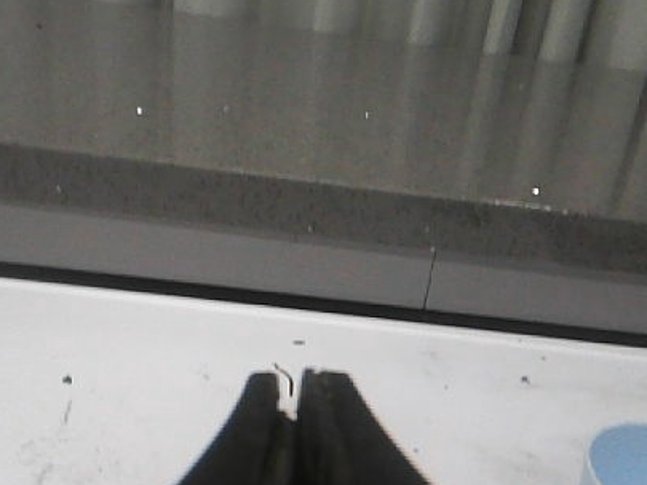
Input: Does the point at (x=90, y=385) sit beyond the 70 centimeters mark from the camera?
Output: no
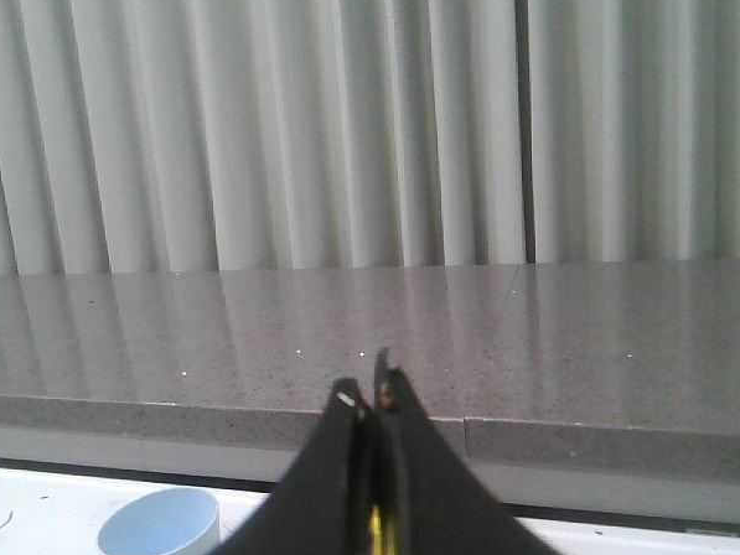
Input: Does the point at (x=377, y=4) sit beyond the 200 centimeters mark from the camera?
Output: no
